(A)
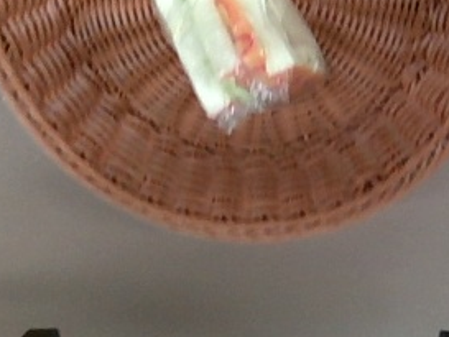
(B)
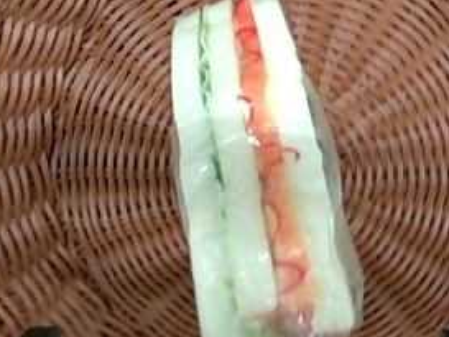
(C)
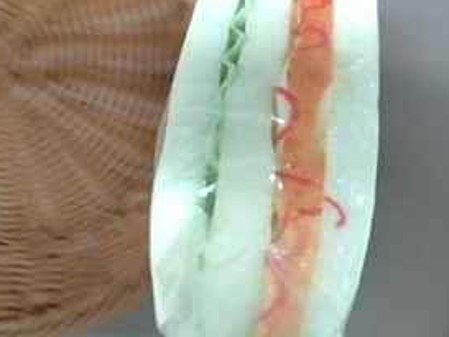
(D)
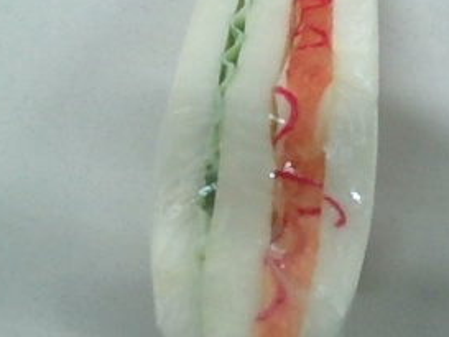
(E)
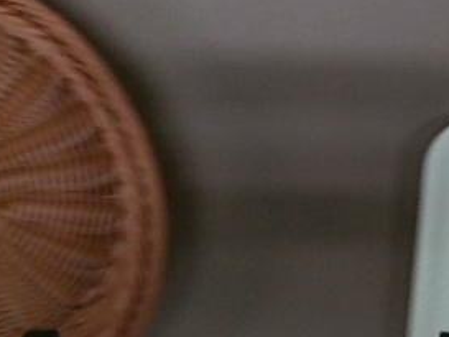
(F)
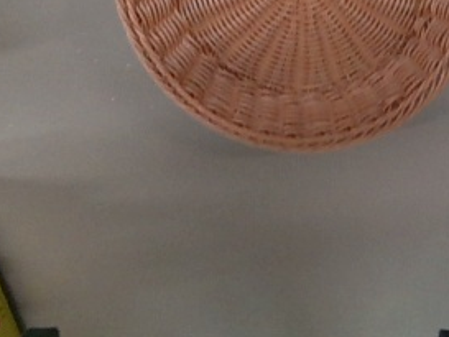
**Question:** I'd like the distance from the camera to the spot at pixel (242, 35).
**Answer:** The spot at pixel (242, 35) sits about 55.2cm away.

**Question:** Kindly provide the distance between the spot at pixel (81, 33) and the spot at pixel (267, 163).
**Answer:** That's roughly 20.6cm.

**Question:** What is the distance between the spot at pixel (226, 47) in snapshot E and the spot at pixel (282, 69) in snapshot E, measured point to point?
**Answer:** approx 3.6cm

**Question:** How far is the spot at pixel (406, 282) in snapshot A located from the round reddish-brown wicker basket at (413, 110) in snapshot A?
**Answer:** Around 14.6cm, point to point.

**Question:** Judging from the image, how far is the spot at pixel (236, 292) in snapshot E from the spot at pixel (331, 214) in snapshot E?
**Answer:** Best guess: 8.2cm.

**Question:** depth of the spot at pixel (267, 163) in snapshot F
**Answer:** About 61.0cm from the camera.

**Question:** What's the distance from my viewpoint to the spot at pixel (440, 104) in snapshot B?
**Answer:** Looks like 28.0cm.

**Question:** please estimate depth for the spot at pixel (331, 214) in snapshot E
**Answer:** It's about 40.2cm away.

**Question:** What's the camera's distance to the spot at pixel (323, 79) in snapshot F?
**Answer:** Its depth is about 55.7cm.

